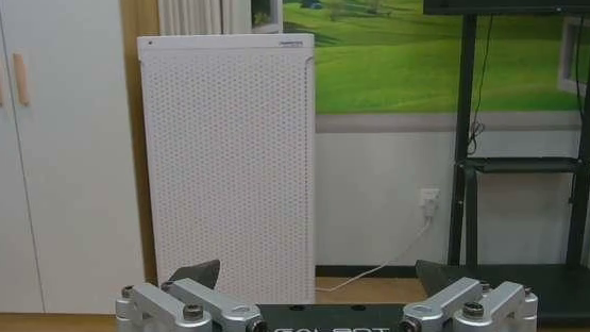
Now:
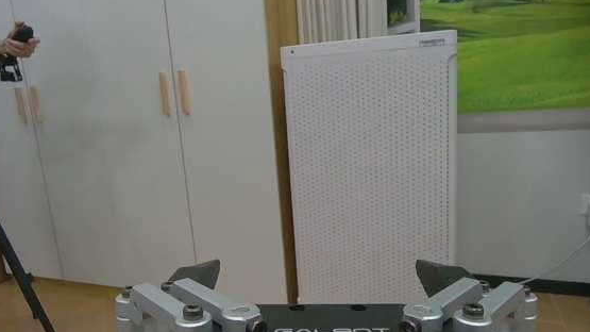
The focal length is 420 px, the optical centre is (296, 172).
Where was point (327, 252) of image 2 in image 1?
[190, 252]
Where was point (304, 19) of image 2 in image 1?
[165, 10]
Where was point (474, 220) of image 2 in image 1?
[332, 215]
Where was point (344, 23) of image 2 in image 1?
[208, 20]
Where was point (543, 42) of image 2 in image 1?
[389, 53]
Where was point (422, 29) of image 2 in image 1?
[284, 31]
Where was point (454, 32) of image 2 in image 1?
[311, 36]
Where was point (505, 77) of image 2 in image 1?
[358, 82]
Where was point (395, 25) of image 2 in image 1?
[260, 25]
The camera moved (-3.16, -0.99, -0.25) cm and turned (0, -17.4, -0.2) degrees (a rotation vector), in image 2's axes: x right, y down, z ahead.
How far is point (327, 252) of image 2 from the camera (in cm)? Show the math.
Match in image 1: (190, 252)
Lens distortion: small
Without the rotation = (190, 252) rotated by (0, 17.4, 0.2) degrees = (319, 250)
Disparity in x = 319 - 327 = -8 px, too small to triangulate
Depth by eye ≈ 151.1 cm
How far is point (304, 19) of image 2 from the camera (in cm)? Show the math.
Match in image 1: (165, 10)
Lens distortion: small
Without the rotation = (165, 10) rotated by (0, 17.4, 0.2) degrees = (297, 17)
Disparity in x = 297 - 304 = -7 px, too small to triangulate
Depth by eye ≈ 172.9 cm
